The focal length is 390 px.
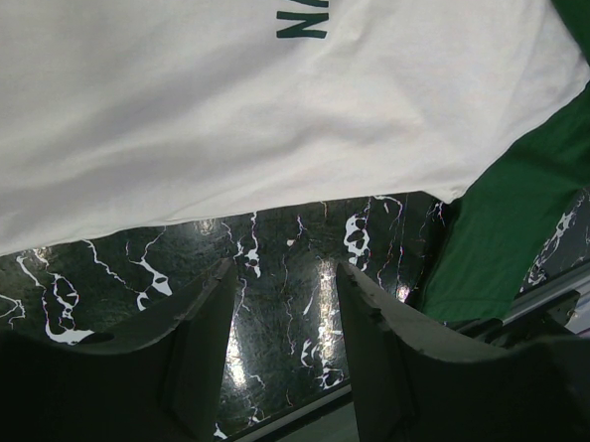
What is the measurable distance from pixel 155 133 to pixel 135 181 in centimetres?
3.0

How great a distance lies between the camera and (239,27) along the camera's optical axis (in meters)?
0.21

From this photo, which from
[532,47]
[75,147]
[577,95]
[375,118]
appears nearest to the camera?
[75,147]

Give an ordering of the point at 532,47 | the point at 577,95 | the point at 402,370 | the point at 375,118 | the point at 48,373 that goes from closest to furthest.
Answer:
the point at 48,373, the point at 402,370, the point at 375,118, the point at 532,47, the point at 577,95

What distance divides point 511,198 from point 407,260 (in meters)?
0.13

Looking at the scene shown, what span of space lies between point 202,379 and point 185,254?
172 millimetres

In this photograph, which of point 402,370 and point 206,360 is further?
point 206,360

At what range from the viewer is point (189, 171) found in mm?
228

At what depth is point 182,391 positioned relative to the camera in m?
0.08

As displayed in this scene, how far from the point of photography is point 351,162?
0.911 feet

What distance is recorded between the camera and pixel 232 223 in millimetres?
267

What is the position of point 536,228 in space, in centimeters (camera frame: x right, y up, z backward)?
(28.6, -0.9, -45.7)

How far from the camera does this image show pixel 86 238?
220 millimetres

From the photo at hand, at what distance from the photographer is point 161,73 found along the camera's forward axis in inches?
7.94

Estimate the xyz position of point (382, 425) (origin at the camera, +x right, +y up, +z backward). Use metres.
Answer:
(0.018, -0.043, -0.081)

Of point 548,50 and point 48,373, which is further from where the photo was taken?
point 548,50

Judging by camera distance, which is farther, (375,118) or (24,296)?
(375,118)

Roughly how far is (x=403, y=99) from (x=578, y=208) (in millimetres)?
359

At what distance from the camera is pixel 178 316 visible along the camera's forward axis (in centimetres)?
8.8

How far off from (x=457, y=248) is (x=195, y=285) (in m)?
0.34

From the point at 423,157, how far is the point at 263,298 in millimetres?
170

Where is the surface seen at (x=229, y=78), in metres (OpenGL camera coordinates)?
(-0.037, 0.080, -0.217)

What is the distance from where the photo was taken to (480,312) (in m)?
0.49
